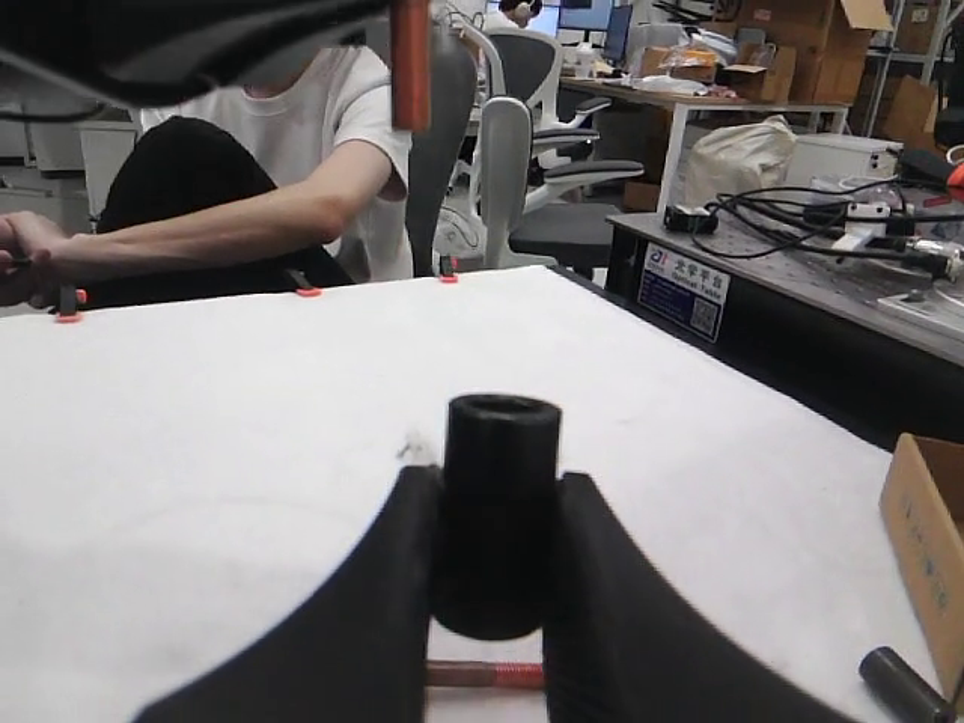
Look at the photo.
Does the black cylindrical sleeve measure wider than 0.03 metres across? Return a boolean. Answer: false
